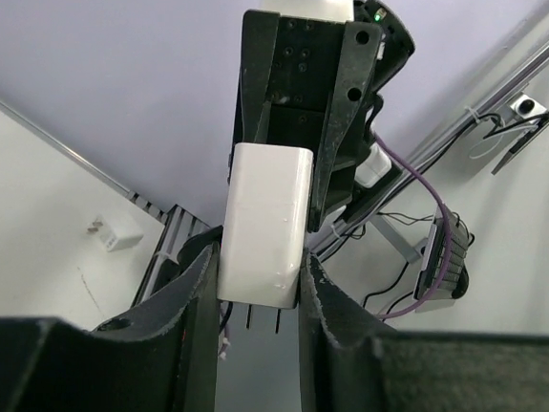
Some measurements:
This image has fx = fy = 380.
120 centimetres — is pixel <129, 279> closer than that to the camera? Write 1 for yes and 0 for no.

1

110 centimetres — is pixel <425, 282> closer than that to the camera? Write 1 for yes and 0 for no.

1

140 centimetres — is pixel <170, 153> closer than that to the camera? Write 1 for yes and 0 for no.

1

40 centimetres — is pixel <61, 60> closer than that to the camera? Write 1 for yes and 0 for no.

0

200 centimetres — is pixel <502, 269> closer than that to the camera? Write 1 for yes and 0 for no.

1

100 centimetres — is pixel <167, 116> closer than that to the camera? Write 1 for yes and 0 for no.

1

